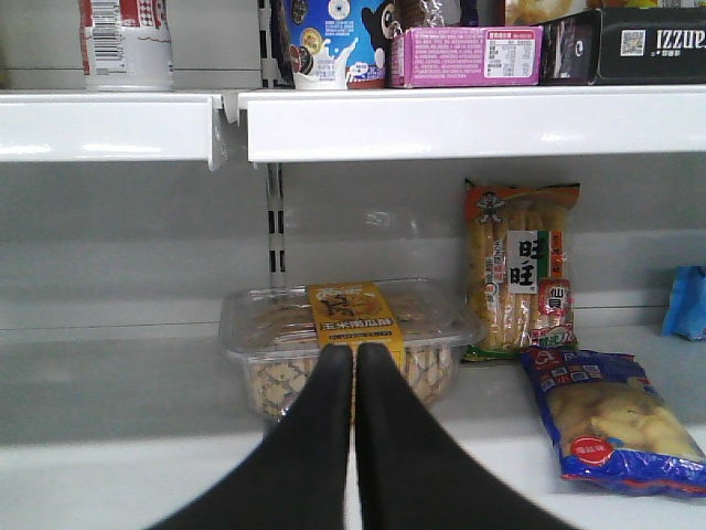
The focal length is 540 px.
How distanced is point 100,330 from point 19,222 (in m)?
0.157

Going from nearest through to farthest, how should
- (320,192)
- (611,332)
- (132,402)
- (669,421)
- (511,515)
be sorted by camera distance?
(511,515)
(669,421)
(132,402)
(320,192)
(611,332)

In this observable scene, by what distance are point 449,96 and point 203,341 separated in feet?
1.677

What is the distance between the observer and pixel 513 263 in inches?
24.25

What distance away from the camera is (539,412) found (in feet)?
1.713

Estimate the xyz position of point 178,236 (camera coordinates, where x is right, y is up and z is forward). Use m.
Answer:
(-0.210, 0.014, 0.649)

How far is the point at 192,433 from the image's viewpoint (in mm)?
504

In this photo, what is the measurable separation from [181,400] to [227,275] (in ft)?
0.543

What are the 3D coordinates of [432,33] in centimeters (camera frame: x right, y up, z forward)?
(4.7, 13.1, 33.6)

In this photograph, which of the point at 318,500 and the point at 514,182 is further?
the point at 514,182

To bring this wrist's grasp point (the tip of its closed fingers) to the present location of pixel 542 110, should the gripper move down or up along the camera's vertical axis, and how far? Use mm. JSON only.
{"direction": "up", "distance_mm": 95}

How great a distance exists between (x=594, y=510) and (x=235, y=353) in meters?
0.301

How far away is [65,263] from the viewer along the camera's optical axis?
65.0 cm

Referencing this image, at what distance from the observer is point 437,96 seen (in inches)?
10.10

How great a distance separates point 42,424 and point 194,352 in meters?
0.171

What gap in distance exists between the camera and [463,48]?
0.338m

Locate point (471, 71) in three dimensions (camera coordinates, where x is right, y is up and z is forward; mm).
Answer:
(72, 110, 341)

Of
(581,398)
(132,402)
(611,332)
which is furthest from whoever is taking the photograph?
(611,332)

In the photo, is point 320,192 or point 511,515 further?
point 320,192

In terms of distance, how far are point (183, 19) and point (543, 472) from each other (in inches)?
22.00

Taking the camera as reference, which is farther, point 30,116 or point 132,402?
point 132,402

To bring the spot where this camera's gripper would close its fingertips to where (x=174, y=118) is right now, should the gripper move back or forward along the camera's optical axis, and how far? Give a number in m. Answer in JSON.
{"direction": "forward", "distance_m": 0.152}

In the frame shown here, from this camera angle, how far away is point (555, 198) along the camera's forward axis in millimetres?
633

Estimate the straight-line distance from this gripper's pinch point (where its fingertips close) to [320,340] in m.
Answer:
0.358

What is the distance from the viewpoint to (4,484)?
0.443 m

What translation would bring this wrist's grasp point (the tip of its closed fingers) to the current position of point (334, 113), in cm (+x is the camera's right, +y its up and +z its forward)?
(-1.0, 9.3, 13.3)

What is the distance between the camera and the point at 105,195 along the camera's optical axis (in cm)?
62.9
